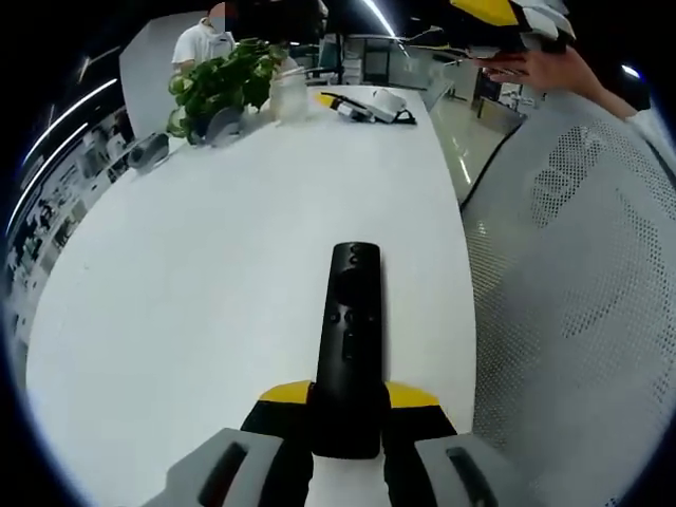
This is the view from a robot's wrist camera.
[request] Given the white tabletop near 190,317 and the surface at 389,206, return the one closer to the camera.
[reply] Closer: the white tabletop near 190,317
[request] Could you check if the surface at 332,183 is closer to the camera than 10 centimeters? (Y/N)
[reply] N.
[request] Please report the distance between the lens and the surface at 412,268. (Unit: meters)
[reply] About 0.178 meters from the camera.
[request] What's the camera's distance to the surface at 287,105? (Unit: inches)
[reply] Roughly 16.3 inches.
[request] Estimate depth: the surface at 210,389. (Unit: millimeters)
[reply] It's 118 millimeters away.
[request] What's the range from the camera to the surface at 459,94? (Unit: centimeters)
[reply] Looks like 320.0 centimeters.
